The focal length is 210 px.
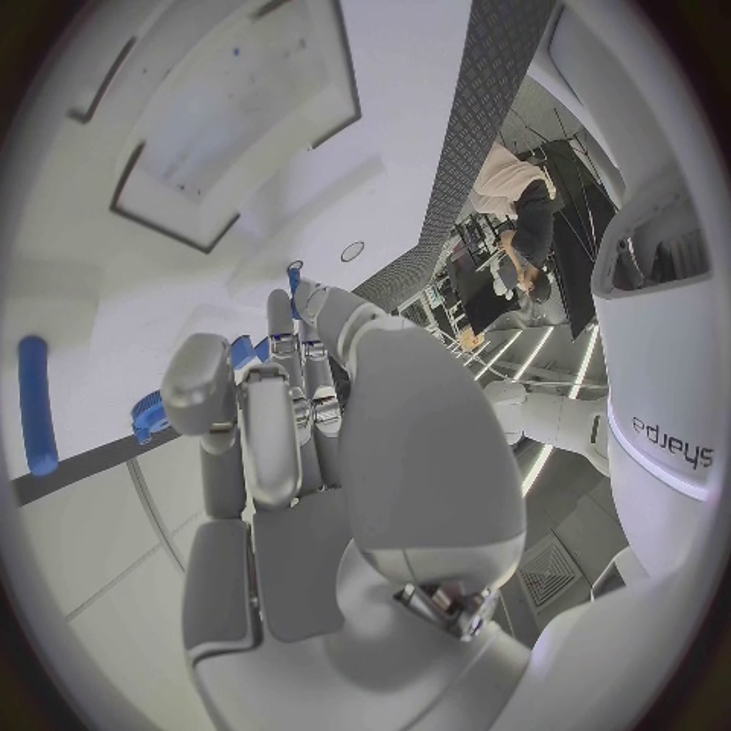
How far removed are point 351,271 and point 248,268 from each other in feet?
0.373

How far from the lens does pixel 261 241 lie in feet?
0.316

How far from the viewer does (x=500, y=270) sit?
204.2 centimetres

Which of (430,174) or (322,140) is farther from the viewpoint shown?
(430,174)

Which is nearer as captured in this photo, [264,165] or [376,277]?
[264,165]

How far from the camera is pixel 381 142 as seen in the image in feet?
0.272

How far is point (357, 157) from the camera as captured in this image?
8.5cm

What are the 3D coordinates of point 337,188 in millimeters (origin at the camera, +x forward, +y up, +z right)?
(96, 77, -12)

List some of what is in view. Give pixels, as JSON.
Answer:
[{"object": "blue rod", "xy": [35, 402]}]

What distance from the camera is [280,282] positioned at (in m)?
0.141

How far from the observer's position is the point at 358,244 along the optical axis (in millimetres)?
161

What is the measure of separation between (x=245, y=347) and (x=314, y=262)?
0.285ft

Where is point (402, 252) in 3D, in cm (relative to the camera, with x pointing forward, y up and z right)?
(24.6, 11.7, 5.7)

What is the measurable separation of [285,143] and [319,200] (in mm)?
51

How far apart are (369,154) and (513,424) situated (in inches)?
19.70

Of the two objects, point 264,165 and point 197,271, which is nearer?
point 264,165

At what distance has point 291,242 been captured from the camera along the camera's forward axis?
0.367 ft

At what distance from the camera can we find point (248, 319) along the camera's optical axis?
0.514 feet
